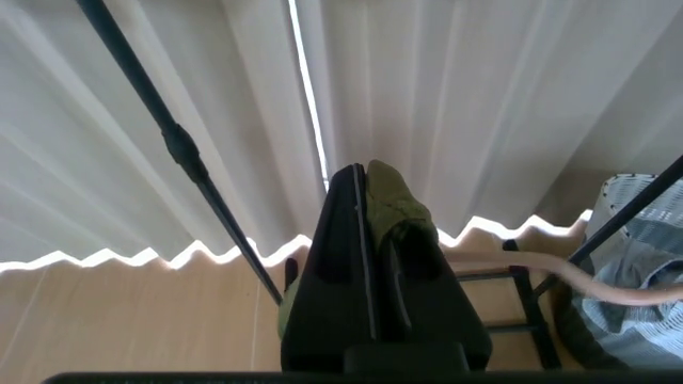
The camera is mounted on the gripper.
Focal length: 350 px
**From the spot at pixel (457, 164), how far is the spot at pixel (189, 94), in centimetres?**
61.2

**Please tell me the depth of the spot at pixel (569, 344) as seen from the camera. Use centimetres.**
93.4

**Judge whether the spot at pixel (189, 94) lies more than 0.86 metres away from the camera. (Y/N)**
N

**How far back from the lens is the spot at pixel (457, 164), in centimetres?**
84.3

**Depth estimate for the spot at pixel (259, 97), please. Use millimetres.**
660

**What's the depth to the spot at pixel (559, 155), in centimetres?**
80.3

